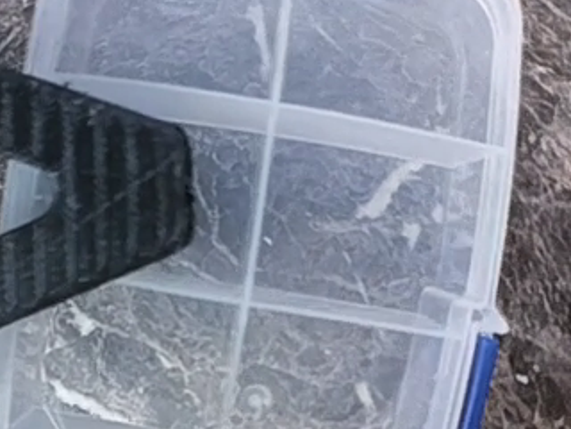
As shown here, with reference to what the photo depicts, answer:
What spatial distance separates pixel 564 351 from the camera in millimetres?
160

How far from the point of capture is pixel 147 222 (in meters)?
0.066

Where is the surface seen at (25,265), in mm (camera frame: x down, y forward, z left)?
(5, 61, 28)

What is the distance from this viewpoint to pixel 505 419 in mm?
159

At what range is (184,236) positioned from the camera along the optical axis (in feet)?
0.224

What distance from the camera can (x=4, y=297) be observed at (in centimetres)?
6.1

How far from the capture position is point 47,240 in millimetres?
62

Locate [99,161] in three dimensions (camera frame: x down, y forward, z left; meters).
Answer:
(-0.006, 0.064, 0.020)

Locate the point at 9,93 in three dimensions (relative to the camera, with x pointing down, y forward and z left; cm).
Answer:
(-1.3, 6.0, 2.9)

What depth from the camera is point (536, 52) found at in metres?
0.181

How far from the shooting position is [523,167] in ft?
0.573

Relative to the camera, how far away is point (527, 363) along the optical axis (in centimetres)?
16.2
